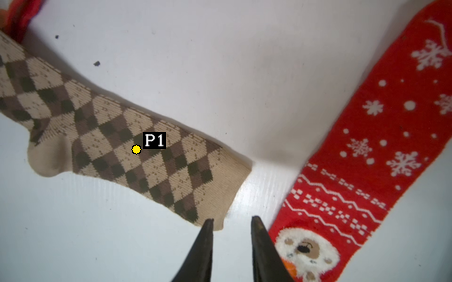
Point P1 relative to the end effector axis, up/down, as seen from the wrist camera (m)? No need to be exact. up: 0.01
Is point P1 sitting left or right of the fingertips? left
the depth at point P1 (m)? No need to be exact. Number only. 0.15
